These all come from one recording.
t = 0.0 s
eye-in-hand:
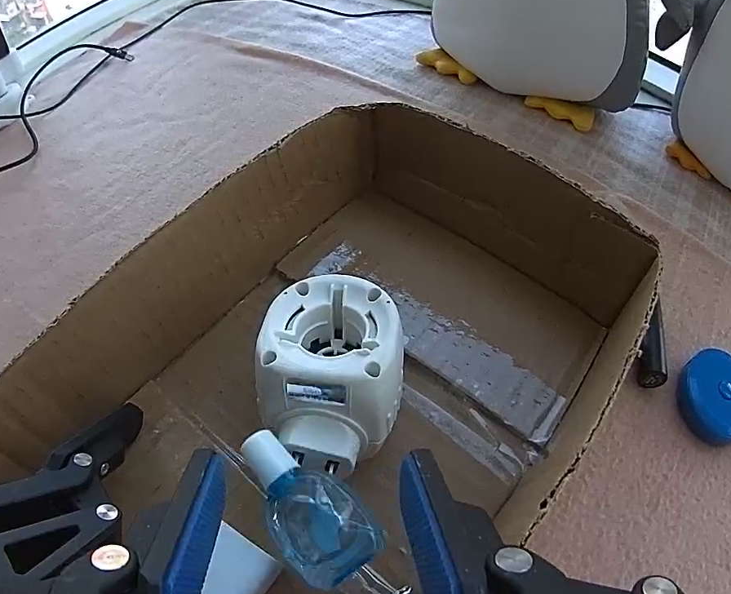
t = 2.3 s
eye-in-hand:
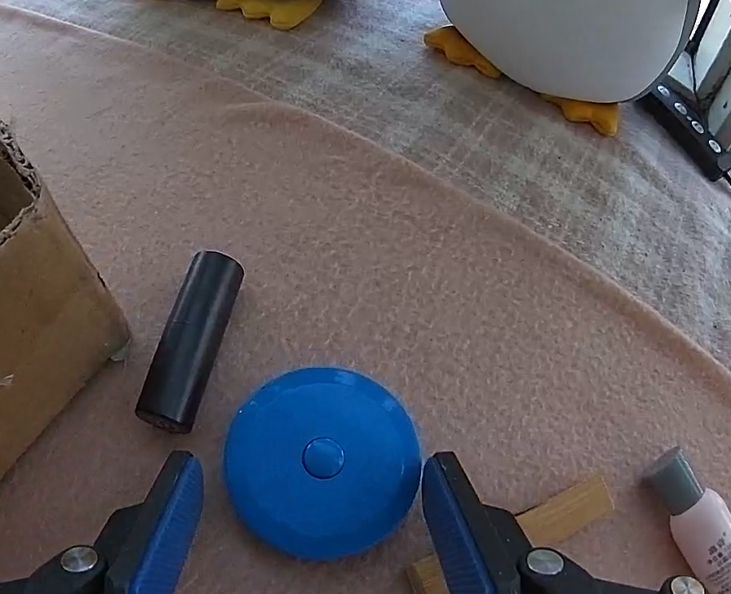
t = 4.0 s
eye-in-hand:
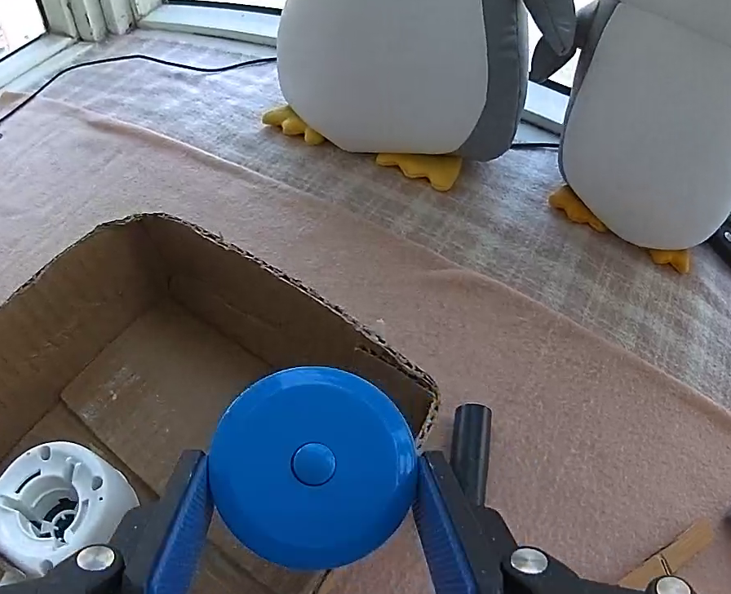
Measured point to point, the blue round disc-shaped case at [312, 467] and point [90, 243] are 16cm apart.
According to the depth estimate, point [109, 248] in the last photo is 21cm from the camera.
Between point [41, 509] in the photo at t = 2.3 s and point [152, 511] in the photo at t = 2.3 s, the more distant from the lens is point [41, 509] in the photo at t = 2.3 s.
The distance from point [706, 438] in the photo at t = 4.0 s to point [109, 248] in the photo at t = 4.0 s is 32cm.
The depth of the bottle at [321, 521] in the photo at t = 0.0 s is 14cm.
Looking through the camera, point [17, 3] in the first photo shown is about 39cm away.
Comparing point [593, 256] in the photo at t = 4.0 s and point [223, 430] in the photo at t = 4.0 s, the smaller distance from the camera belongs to point [223, 430] in the photo at t = 4.0 s.
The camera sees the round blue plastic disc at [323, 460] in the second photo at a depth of 12cm.
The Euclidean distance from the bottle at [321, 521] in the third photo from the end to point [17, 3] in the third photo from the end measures 60cm.
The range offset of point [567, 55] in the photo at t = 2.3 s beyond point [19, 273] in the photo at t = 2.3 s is 11cm.
